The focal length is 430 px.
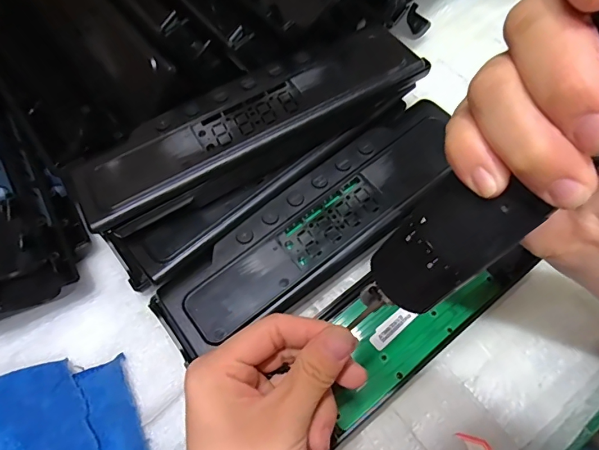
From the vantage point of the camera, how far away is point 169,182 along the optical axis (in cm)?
27.0

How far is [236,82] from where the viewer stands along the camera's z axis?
306 millimetres

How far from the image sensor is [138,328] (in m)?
0.297

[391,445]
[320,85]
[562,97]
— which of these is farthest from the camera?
[320,85]

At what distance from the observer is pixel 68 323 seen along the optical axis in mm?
302

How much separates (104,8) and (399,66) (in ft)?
0.697

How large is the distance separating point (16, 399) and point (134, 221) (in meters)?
0.135

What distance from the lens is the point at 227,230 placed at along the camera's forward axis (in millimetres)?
292

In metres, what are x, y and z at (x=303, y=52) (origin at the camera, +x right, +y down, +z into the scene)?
(0.003, -0.125, 0.312)

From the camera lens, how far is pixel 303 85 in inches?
11.76

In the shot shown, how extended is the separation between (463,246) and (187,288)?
18.2 centimetres

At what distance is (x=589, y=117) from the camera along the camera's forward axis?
114 mm

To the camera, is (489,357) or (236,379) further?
(489,357)

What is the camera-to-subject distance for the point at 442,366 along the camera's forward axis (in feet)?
0.906

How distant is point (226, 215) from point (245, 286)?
5.2 cm

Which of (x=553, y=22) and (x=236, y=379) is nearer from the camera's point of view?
(x=553, y=22)

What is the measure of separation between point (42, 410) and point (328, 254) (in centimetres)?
20.4

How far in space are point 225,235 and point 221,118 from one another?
0.078 meters

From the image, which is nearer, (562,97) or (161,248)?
(562,97)

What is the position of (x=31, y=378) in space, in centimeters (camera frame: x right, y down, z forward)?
(-17.2, 9.9, 27.8)

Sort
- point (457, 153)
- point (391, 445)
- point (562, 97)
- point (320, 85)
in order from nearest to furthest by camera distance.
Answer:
1. point (562, 97)
2. point (457, 153)
3. point (391, 445)
4. point (320, 85)

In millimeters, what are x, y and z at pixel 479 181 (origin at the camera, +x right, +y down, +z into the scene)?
(57, -14, 137)

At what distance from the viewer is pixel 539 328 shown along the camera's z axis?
29.0 centimetres
